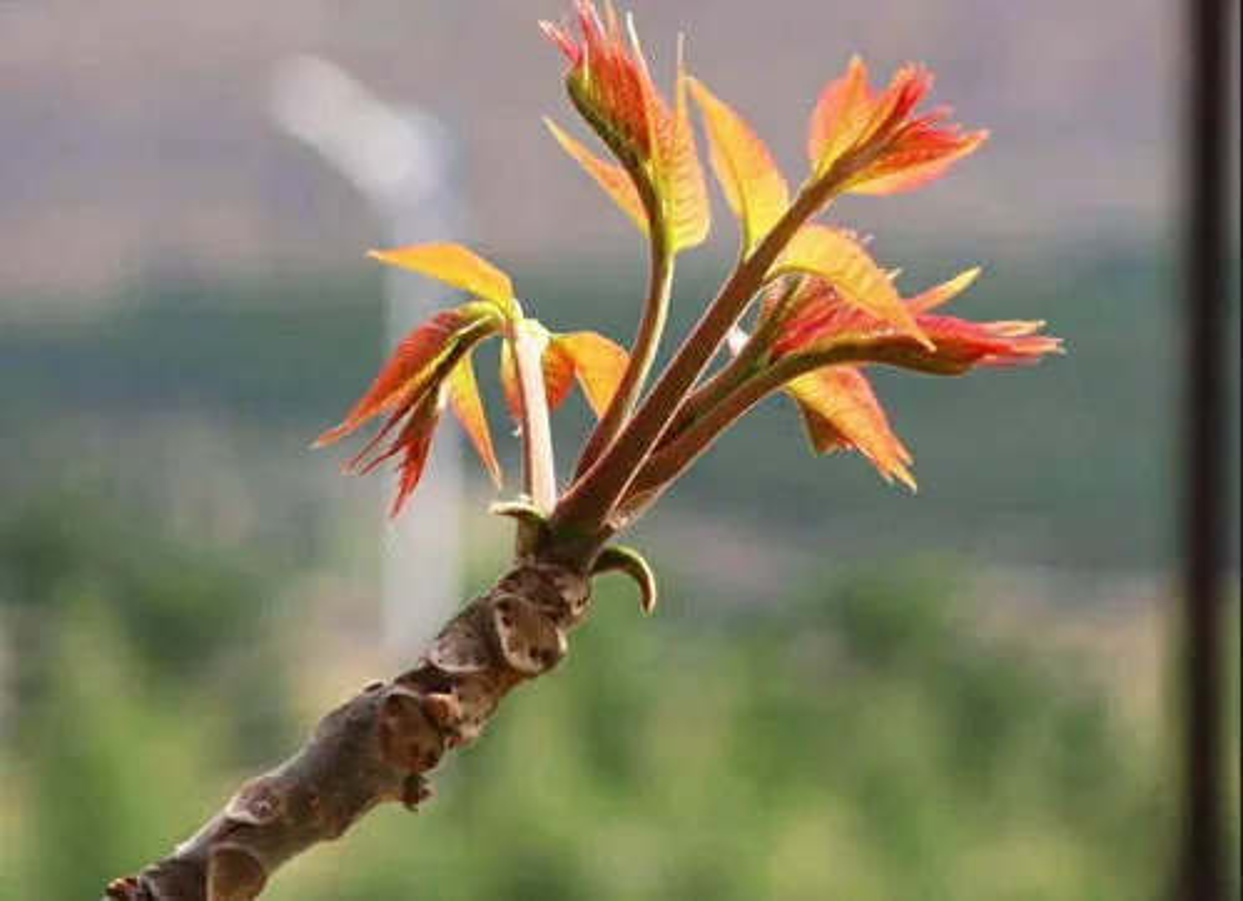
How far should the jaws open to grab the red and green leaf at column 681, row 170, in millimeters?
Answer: 8 millimeters.
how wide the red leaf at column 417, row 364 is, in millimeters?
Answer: 9 millimeters.
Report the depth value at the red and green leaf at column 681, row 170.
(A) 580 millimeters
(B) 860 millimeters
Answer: A
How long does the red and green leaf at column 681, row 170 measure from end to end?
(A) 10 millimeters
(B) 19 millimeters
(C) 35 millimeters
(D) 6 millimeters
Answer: C
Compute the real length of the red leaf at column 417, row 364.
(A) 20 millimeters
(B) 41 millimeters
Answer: B
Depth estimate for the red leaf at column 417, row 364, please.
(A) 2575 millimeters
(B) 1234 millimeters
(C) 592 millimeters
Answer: C
